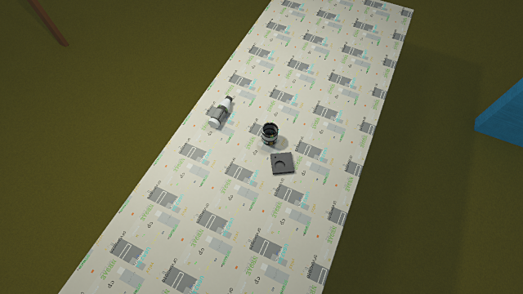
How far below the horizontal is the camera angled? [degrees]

61

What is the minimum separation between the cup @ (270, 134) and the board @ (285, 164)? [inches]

1.6

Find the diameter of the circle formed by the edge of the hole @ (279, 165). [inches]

1.6

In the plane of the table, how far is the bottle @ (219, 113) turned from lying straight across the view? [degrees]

66

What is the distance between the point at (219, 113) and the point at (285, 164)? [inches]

12.8

